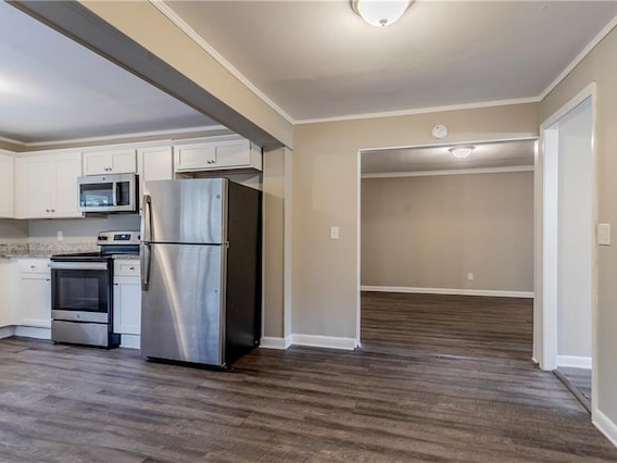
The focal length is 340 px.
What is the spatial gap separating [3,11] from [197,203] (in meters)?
1.61

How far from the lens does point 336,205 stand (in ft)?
11.7

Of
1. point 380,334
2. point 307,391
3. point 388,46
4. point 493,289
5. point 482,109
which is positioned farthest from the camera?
point 493,289

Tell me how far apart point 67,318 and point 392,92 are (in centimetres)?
396

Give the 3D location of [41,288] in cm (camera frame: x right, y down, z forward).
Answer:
(-299, 64, 395)

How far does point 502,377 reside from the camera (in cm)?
278

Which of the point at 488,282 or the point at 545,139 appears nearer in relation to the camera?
the point at 545,139

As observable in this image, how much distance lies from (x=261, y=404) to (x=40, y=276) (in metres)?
3.18

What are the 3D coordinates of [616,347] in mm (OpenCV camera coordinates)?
(1717, 645, 1874)

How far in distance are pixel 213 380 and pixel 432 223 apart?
5.19 metres

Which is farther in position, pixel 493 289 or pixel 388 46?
pixel 493 289

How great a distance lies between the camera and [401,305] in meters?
5.58

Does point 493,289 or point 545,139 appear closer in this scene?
point 545,139

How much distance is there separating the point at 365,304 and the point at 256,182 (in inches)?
119

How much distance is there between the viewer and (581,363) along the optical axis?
293 centimetres

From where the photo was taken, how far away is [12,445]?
1.99m

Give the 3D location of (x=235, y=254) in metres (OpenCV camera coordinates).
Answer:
(-0.67, 0.21, 3.16)

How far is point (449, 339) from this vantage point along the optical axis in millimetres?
3779

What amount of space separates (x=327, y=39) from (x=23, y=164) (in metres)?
4.20

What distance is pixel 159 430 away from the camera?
2.09 meters

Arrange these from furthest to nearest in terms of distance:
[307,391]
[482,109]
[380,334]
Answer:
1. [380,334]
2. [482,109]
3. [307,391]

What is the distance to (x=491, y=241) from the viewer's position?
6.32m

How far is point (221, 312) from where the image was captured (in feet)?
9.74
